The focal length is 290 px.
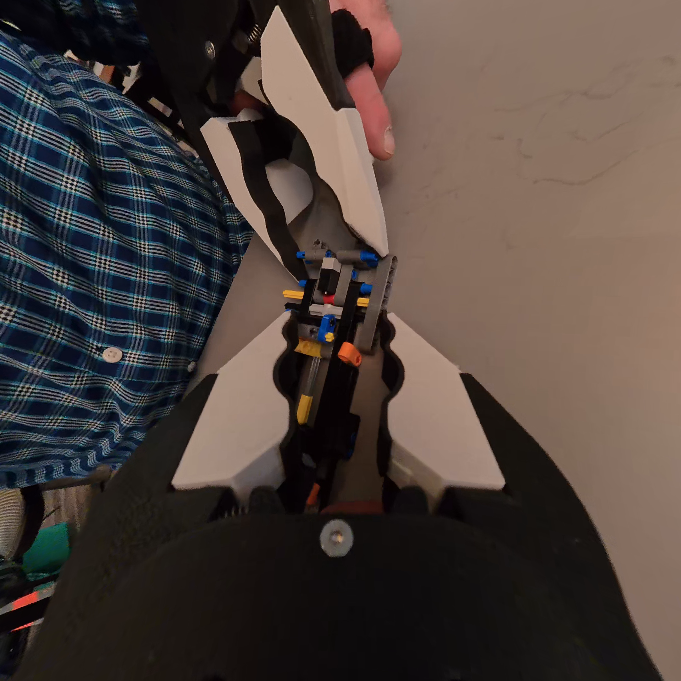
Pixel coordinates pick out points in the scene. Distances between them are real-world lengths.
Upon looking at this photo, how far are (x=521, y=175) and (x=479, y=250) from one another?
1.43 inches

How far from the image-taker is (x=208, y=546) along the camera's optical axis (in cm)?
4.8

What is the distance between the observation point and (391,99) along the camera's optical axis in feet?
0.604

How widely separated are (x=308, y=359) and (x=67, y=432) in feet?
0.605

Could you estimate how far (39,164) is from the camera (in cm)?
16.4

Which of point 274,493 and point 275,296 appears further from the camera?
point 275,296

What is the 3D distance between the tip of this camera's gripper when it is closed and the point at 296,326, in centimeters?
3.6

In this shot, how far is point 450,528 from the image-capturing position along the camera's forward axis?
5.1cm

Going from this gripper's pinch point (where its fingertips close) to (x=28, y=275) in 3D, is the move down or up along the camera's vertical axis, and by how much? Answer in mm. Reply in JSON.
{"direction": "up", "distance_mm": 21}

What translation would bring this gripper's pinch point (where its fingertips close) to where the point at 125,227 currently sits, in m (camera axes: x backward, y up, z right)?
(-0.043, 0.063, -0.147)

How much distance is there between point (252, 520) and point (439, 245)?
141 mm

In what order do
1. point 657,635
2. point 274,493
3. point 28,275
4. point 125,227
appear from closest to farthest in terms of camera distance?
point 274,493
point 657,635
point 28,275
point 125,227

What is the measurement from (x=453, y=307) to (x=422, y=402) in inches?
2.76

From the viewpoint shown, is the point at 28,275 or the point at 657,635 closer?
the point at 657,635

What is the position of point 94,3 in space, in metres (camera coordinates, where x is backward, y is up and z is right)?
(-0.213, 0.252, -0.184)

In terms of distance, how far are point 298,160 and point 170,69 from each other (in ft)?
0.341

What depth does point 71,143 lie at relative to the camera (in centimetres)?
17.1

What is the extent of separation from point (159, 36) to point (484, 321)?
0.658ft

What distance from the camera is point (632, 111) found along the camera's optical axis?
0.358 ft

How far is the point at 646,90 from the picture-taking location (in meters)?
0.108

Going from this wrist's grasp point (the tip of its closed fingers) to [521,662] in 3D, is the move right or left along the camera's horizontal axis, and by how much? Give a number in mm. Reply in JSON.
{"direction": "right", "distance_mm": 23}

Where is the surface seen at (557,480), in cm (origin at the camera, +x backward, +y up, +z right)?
(-6.3, -3.1, 4.7)

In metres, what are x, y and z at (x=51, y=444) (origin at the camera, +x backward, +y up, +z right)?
(-0.205, -0.075, -0.207)

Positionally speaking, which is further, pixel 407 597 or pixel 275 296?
pixel 275 296

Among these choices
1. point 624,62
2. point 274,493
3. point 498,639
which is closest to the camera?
point 498,639

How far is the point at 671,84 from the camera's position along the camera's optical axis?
0.341 feet

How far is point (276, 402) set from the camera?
0.081m
